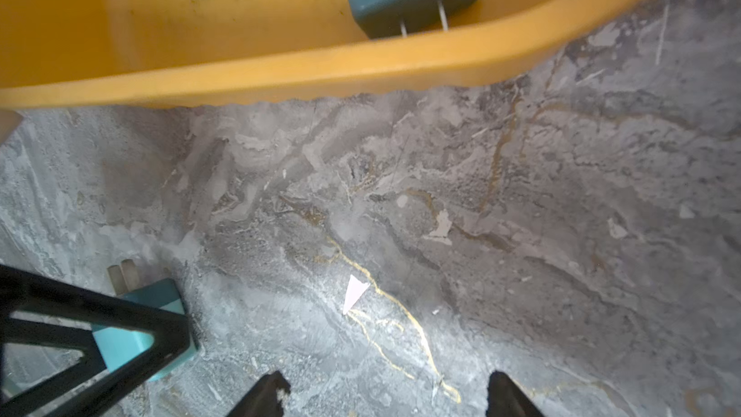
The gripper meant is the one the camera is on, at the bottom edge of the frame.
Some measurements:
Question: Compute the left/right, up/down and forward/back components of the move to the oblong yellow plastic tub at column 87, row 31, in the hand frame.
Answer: Left by 14.8 cm, then up by 9.9 cm, then forward by 10.6 cm.

